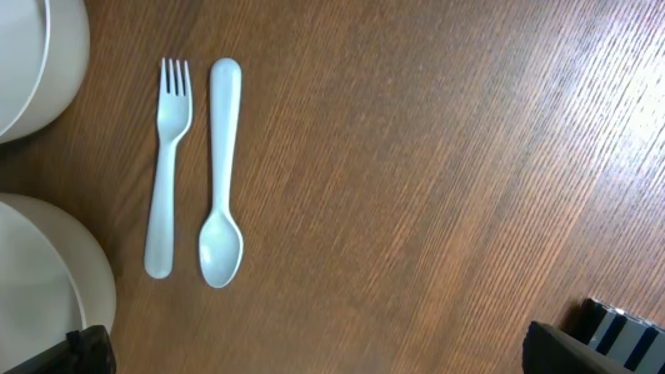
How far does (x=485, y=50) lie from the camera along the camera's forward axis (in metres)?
0.270

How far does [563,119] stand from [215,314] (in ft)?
0.921

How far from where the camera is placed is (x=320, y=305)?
0.299m

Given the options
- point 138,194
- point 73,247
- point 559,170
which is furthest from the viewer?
point 138,194

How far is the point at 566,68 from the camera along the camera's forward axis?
10.54 inches

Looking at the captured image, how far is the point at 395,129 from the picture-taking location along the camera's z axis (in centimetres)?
28.0

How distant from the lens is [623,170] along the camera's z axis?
27.3 centimetres

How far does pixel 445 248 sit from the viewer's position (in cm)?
28.8

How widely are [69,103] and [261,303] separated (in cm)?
20.2

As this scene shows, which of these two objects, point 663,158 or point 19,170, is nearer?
point 663,158

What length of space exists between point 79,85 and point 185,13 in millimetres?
92

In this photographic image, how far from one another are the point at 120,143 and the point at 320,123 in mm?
151

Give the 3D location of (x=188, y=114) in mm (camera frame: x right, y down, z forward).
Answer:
(-103, -51, 284)

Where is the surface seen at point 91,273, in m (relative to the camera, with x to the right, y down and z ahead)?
(-0.163, 0.058, 0.262)

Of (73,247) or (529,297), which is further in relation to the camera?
(529,297)

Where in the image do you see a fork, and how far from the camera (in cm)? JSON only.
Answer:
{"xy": [168, 164], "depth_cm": 28.6}

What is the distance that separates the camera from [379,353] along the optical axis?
0.987 feet

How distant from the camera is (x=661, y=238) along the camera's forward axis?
10.88 inches
